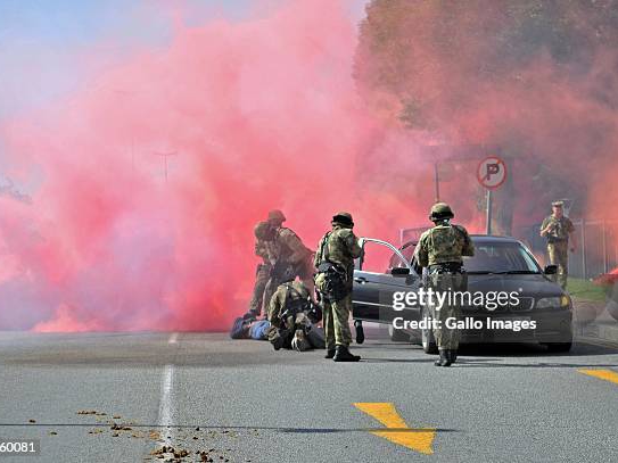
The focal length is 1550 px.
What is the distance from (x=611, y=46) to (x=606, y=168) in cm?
463

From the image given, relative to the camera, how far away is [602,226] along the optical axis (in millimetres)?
39465

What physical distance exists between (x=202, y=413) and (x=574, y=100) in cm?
2994

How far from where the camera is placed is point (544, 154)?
4166cm

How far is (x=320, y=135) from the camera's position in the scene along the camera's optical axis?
33718 mm

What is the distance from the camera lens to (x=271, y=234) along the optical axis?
69.6 ft

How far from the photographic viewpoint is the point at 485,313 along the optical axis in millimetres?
16850

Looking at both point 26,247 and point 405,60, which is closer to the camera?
point 26,247

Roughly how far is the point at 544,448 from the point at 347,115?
25.7 meters

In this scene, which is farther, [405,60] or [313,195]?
[405,60]

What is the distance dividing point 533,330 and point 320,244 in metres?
2.51

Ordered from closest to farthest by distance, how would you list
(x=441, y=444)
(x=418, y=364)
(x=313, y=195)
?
(x=441, y=444)
(x=418, y=364)
(x=313, y=195)

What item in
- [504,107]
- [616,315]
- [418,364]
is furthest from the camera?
[504,107]

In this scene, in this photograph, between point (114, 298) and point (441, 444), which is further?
point (114, 298)

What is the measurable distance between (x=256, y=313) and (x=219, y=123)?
1073 cm

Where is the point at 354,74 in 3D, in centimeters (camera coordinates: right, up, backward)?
(119, 412, -4059)

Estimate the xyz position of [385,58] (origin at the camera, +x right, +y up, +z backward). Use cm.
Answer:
(200, 454, -4062)

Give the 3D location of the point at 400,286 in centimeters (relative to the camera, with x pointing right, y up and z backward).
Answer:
(106, -64, -1810)

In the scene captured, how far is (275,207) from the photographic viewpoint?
31519 millimetres

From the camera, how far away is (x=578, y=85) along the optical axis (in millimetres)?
39780

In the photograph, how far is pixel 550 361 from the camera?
16207 millimetres

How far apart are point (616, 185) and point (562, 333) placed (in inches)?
1106

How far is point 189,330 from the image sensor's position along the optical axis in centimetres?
2393
